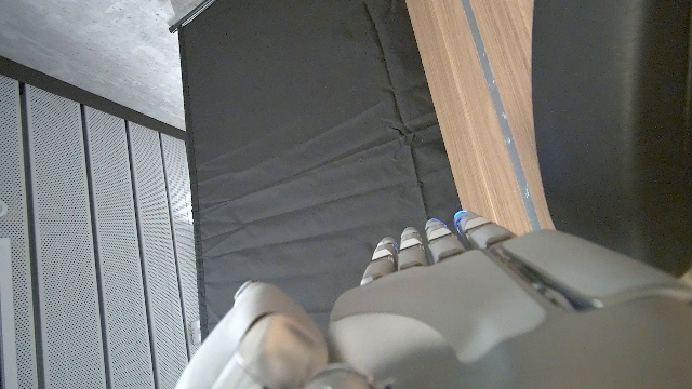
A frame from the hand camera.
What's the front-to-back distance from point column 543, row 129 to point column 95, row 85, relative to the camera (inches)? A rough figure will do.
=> around 41 inches
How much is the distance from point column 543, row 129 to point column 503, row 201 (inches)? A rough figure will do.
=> around 7 inches
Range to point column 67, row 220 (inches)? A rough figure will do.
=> around 40 inches
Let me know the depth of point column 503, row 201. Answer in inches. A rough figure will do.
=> around 11 inches
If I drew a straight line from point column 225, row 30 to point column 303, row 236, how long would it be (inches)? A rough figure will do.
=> around 29 inches
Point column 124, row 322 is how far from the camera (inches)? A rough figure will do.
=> around 45 inches
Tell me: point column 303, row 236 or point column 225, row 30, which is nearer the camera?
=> point column 303, row 236
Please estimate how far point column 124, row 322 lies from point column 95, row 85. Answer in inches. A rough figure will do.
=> around 42 inches
